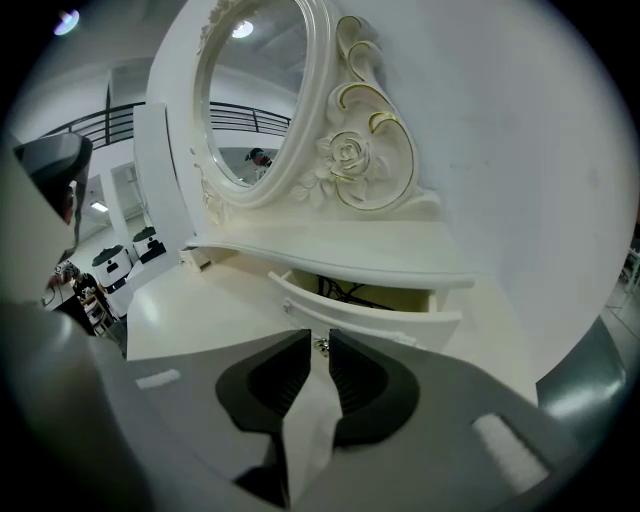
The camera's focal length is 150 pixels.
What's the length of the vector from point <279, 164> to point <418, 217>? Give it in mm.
239 mm
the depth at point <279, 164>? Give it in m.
0.239 m
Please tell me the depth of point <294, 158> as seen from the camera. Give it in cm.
22.0 cm
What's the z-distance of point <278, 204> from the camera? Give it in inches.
11.8 in
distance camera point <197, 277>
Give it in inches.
14.2 in
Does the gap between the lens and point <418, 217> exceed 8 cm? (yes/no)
yes
